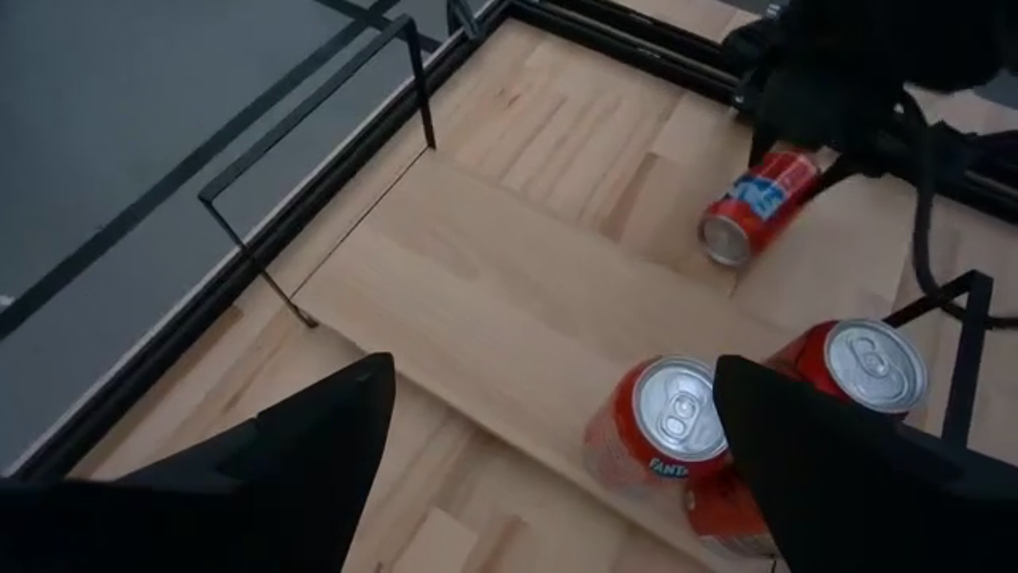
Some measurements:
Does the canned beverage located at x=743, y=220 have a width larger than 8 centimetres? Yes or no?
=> No.
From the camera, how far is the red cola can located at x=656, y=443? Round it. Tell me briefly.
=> 26 centimetres.
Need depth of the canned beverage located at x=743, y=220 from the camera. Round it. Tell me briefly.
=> 44 centimetres.
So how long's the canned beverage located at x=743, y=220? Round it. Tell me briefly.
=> My estimate is 12 centimetres.
